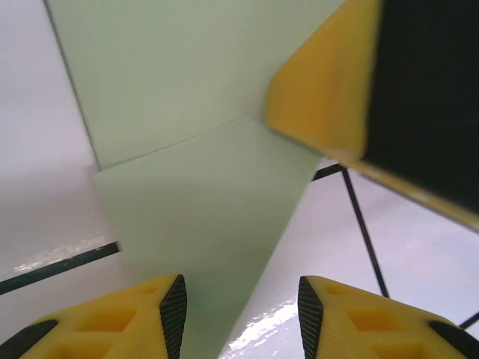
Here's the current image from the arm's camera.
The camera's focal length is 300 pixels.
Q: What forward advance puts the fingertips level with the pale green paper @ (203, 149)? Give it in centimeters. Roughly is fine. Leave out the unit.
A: 4
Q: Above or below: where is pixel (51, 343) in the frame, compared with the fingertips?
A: below
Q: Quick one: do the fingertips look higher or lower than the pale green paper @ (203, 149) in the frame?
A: lower
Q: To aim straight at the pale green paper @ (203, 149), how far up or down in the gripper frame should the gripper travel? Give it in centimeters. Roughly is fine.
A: up: 3
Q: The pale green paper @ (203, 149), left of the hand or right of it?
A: left
